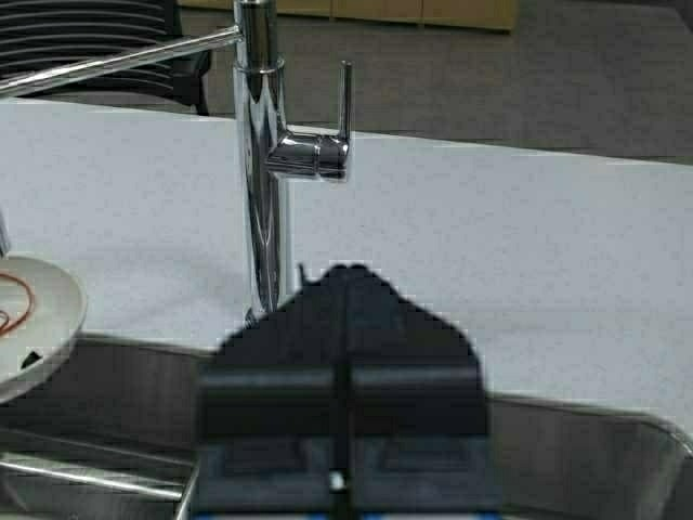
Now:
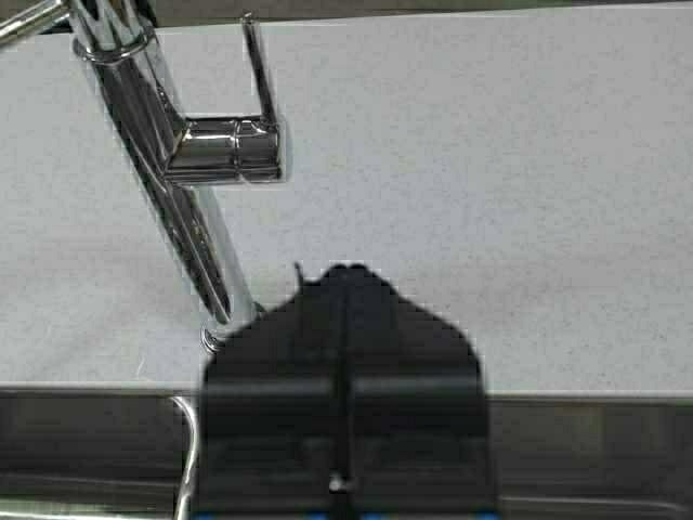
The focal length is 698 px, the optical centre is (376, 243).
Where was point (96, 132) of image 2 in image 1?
[180, 181]
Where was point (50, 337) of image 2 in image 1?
[123, 305]
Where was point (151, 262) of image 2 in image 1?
[211, 268]
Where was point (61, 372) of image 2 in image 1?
[128, 329]
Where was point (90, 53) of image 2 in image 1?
[243, 67]
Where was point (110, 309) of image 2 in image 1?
[175, 294]
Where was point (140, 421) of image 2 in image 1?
[179, 382]
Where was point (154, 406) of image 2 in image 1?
[195, 368]
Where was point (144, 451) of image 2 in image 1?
[172, 415]
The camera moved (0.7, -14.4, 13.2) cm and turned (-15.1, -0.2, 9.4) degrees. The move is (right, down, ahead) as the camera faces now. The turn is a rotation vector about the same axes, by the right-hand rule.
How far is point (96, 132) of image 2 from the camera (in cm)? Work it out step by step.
Same point in image 1: (180, 181)
Lens distortion: small
Corrected for the turn = (180, 181) rotated by (15.1, 0.2, -9.4) degrees = (149, 23)
Disparity in y = 23 - 132 = -109 px
Pixels from centre = 23 - 243 = -220 px
Depth = (focal length * move down - pixels from centre * move ahead) / disparity = (698 * (-14.4) - (-220) * 13.2) / (-109) = (-10051.2 - (-2904)) / (-109) = -7147.2 / (-109) = 65.6 cm
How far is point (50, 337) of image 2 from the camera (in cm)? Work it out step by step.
Same point in image 1: (123, 305)
Lens distortion: small
Corrected for the turn = (123, 305) rotated by (15.1, 0.2, -9.4) degrees = (123, 161)
Disparity in y = 161 - 337 = -176 px
Pixels from centre = 161 - 243 = -82 px
Depth = (focal length * move down - pixels from centre * move ahead) / disparity = (698 * (-14.4) - (-82) * 13.2) / (-176) = (-10051.2 - (-1082.4)) / (-176) = -8968.8 / (-176) = 51.0 cm
